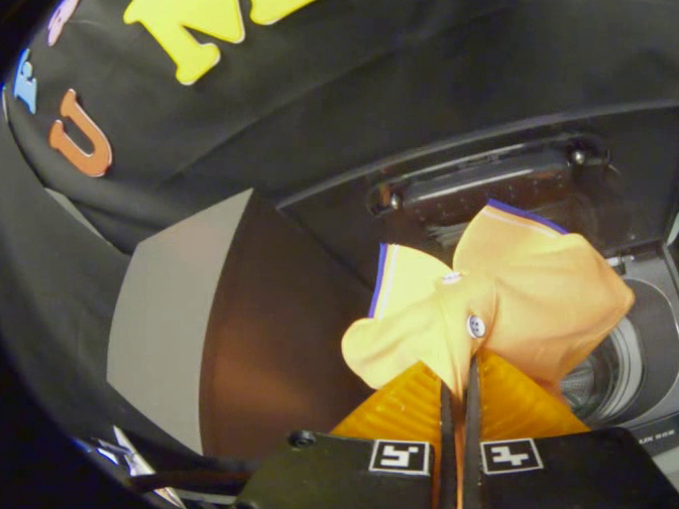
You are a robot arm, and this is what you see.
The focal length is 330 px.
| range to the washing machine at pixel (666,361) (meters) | 0.189 |
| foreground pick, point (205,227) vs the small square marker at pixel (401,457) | small square marker at pixel (401,457) |
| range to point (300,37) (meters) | 0.441 |
